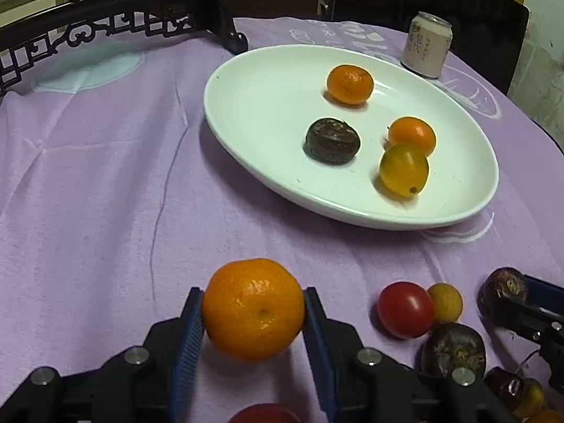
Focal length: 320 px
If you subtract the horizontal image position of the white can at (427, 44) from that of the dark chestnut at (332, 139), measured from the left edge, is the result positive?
No
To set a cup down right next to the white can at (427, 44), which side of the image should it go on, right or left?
Right
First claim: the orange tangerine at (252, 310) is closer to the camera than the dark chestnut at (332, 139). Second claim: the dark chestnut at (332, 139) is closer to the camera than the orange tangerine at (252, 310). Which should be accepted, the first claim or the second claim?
The first claim
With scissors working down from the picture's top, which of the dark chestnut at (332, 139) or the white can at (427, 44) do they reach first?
The white can
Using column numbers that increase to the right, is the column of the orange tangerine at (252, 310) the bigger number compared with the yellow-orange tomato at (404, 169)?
No
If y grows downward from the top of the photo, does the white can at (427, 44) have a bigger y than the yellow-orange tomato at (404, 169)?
No
